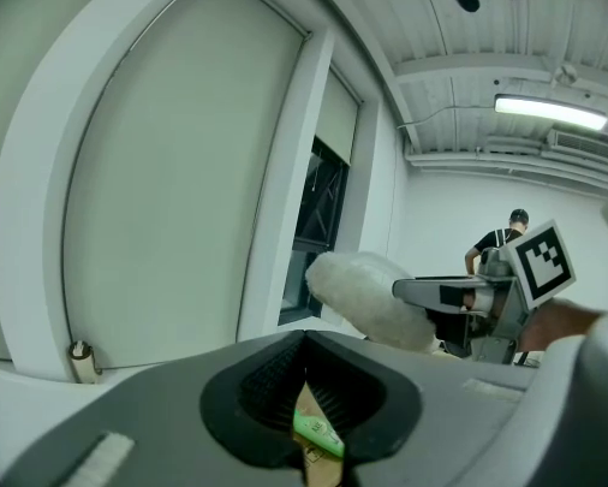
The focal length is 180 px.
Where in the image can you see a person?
[506,239]

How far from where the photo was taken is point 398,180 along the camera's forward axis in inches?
82.02

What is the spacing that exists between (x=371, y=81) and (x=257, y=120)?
1.33 meters

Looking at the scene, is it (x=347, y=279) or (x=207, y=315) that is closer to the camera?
(x=347, y=279)

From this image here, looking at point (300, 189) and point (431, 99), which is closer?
point (300, 189)

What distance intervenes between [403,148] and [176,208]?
2.74 metres

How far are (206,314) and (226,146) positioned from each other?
80.1cm

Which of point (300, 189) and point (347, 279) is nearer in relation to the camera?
point (347, 279)

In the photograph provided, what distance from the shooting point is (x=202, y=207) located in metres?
0.72

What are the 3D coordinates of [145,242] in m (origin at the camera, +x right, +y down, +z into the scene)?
(-0.606, -0.006, 0.572)

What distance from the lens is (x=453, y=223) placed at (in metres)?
2.17

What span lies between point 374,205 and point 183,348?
1.72m

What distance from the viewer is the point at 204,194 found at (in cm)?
72.1

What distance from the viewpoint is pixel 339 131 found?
138.2 centimetres

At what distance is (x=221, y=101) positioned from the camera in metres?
0.68

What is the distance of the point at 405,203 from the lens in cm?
246.9

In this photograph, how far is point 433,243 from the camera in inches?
90.71

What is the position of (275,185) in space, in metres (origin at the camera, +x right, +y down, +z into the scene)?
(-0.139, -0.283, 0.863)
